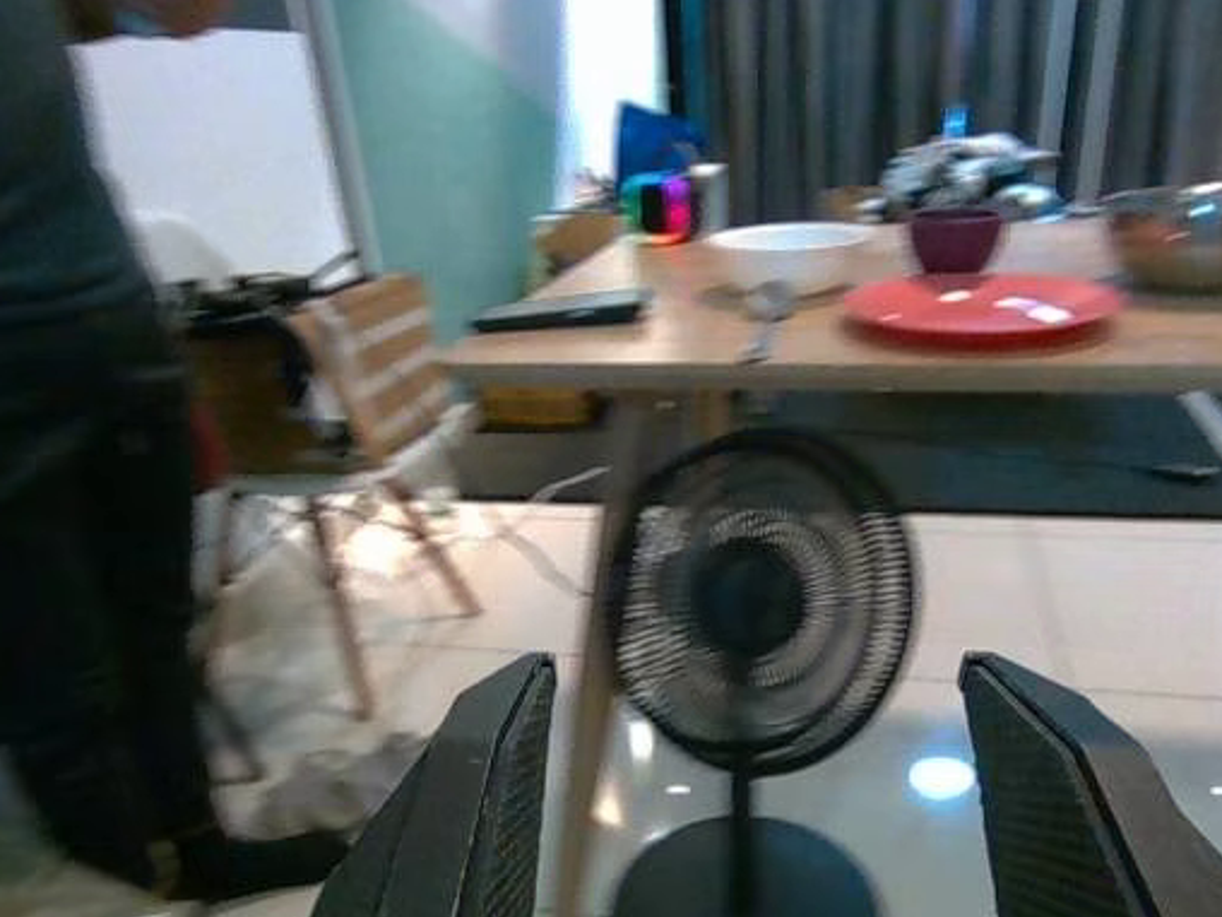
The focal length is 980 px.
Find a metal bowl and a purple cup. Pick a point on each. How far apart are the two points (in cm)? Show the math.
Metal bowl: pixel (1196, 237), depth: about 77.7 cm
Purple cup: pixel (956, 241), depth: about 83.2 cm
Offset in the image plane: about 17.6 cm
Depth offset = 83.2 - 77.7 = 5.5 cm
Total distance = sqrt(offset in the image plane^2 + depth offset^2) = sqrt(17.6^2 + 5.5^2) = 18.4 cm
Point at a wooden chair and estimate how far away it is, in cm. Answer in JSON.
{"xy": [376, 376], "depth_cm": 136.5}
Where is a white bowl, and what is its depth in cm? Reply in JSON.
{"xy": [792, 256], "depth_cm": 83.4}
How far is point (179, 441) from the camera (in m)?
0.92
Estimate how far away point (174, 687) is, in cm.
103.7
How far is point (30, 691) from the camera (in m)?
0.85
